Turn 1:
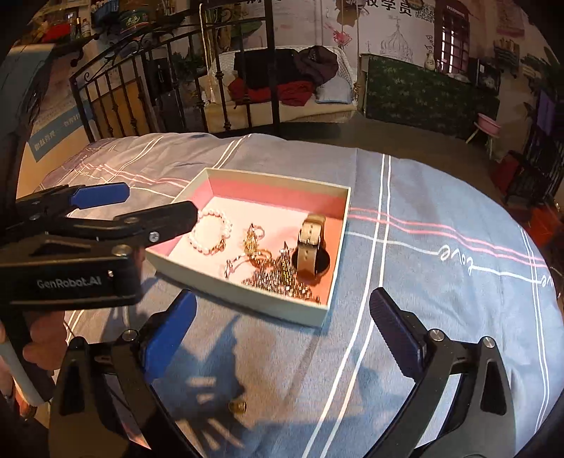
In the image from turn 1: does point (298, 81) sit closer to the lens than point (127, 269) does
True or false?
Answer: false
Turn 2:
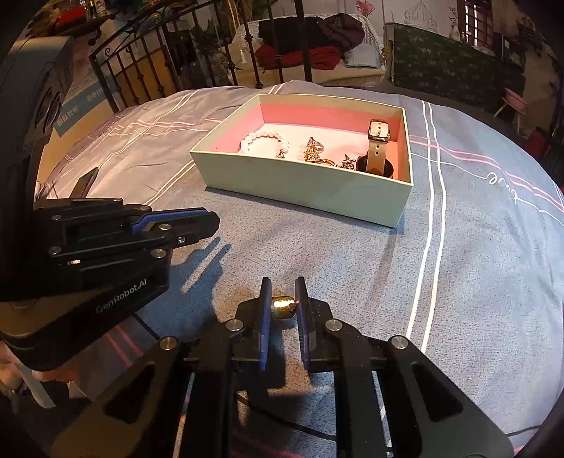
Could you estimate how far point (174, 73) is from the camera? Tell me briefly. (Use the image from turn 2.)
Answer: The camera is separated from point (174, 73) by 32.5 inches.
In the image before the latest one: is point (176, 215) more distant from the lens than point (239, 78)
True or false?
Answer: false
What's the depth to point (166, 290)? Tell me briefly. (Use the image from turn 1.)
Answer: The camera sees point (166, 290) at a depth of 8.1 inches.
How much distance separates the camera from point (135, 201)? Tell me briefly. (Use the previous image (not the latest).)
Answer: The camera is separated from point (135, 201) by 13.6 inches.
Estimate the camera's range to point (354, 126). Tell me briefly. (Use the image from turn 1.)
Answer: The camera's distance to point (354, 126) comes out to 71.8 inches.
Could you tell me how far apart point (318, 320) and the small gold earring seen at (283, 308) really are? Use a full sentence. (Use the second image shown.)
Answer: Point (318, 320) and the small gold earring seen at (283, 308) are 1.3 inches apart.
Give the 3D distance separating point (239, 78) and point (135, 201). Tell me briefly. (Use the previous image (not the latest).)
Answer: The estimated distance from point (135, 201) to point (239, 78) is 53.5 inches.
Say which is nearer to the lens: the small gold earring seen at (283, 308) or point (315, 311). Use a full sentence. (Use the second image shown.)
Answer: Of the small gold earring seen at (283, 308) and point (315, 311), the one in front from the camera's view is point (315, 311).
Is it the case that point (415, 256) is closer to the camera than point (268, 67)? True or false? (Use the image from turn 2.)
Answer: true
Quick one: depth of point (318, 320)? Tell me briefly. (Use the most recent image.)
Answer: Point (318, 320) lies at roughly 3.3 inches from the camera.
